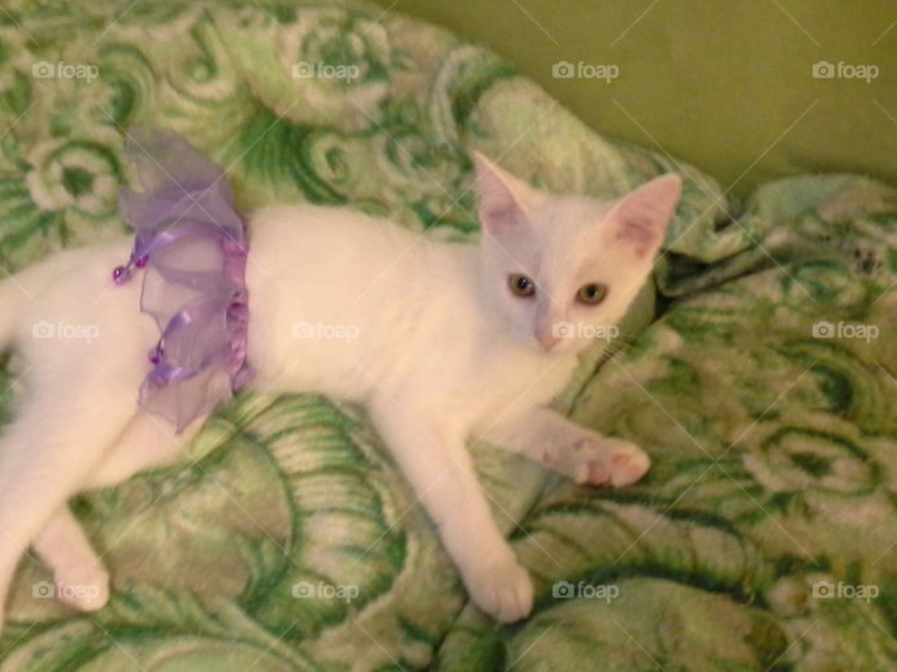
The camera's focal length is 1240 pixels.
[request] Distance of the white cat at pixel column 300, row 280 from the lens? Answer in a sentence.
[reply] As far as I can tell, the white cat at pixel column 300, row 280 is 654mm from the camera.
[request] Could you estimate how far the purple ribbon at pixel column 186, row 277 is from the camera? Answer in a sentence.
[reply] The estimated depth of the purple ribbon at pixel column 186, row 277 from the camera is 620mm.
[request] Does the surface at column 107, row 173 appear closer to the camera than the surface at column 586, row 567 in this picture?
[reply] No.
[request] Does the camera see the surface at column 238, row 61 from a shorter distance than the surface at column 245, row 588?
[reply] No.
